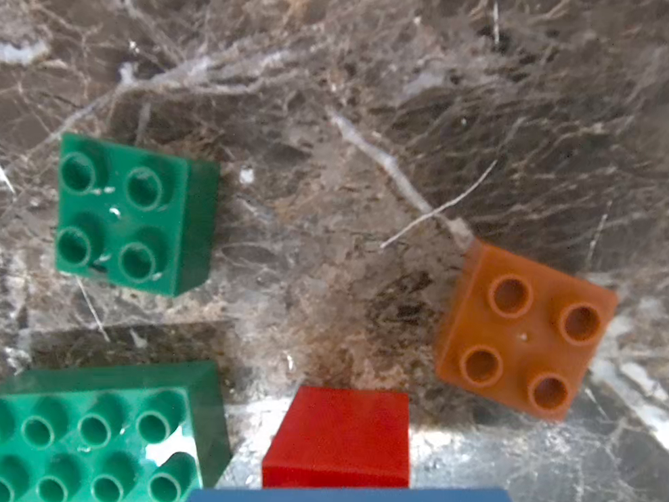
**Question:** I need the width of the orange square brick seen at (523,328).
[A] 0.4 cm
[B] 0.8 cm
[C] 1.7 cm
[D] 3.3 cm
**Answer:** D

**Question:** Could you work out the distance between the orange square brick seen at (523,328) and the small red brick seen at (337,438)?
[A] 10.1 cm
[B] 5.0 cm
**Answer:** B

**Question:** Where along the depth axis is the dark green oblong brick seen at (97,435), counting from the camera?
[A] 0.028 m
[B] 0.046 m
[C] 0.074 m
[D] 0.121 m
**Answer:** D

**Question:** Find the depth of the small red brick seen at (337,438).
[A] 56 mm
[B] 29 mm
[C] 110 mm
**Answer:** C

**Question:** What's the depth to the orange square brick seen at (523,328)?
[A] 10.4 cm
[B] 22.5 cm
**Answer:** A

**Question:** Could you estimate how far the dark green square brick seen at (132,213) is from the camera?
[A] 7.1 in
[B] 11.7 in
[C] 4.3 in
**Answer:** C

